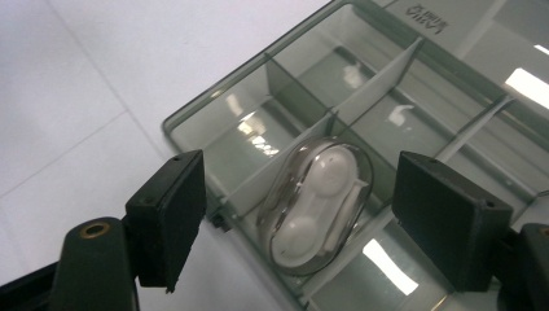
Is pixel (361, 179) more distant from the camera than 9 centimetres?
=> Yes.
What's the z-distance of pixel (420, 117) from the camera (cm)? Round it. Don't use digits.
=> Seventeen centimetres.
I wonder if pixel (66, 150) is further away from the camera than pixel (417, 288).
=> Yes.
